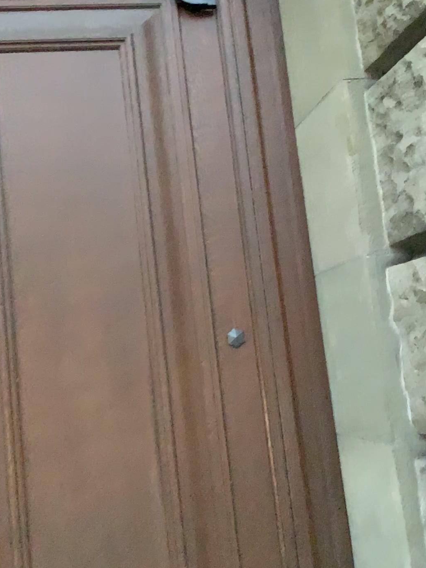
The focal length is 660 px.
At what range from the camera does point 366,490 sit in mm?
1859

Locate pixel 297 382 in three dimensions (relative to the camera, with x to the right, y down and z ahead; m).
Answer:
(0.27, 0.31, 2.08)

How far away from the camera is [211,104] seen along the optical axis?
2199 mm

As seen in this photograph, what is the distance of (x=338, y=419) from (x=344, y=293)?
0.41 m

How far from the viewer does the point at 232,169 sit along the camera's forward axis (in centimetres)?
218

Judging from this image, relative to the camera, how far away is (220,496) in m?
2.04

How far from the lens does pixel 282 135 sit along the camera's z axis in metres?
2.19

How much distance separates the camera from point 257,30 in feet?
7.30

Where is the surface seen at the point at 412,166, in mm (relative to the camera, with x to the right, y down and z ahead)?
(493, -291, 1603)

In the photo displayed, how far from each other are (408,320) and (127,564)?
1098 mm

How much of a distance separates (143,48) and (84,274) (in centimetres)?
79

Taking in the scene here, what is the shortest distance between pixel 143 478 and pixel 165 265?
657 millimetres

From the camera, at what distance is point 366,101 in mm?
1798

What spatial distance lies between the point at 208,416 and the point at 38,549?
0.62m

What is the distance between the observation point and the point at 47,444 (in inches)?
78.5

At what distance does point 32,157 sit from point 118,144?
0.28 m

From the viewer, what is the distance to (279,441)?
6.80 ft

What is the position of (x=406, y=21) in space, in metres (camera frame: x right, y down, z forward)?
(0.48, -0.66, 1.61)
